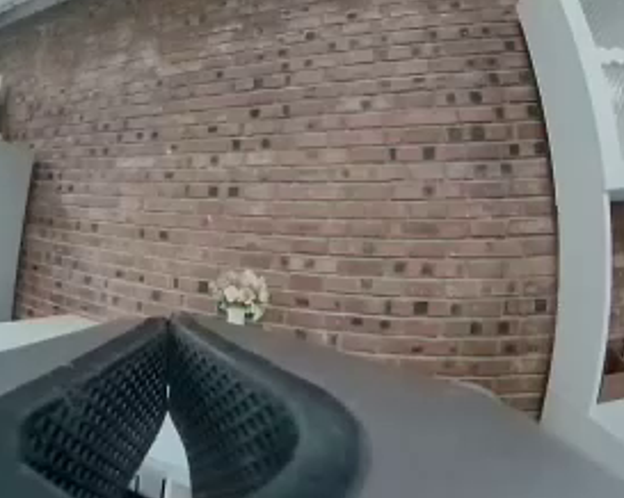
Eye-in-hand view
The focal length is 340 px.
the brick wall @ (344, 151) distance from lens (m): 1.2
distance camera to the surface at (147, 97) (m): 1.3
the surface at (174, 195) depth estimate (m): 1.3
